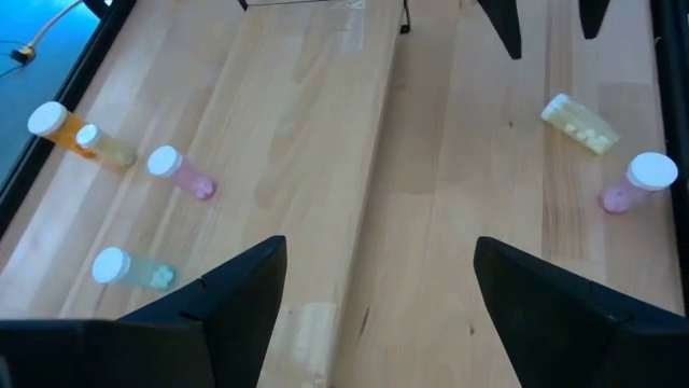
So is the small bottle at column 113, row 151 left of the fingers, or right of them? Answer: left
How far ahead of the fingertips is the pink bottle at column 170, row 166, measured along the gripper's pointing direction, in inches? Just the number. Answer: 7.0
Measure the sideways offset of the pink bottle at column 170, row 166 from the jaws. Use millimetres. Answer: left: 155
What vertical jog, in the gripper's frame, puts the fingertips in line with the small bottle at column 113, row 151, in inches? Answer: down: 1.3
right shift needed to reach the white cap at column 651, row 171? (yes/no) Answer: yes
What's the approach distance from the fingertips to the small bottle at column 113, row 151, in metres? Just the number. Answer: 0.311
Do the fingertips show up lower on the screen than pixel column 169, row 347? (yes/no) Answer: no
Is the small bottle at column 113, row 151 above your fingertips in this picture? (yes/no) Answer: yes
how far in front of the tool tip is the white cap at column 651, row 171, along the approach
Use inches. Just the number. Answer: 5.3
